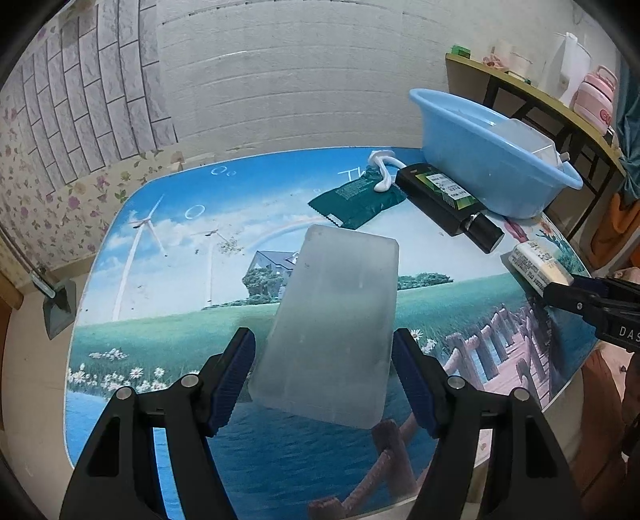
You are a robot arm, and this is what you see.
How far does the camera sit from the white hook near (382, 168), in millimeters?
I'd estimate 239 mm.
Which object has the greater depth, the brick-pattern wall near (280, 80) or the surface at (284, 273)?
That would be the brick-pattern wall near (280, 80).
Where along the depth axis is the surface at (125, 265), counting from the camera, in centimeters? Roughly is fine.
17 cm or so.
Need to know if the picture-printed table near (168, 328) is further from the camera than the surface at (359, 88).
No.
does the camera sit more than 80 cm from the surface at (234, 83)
No.
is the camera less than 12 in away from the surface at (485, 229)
Yes.
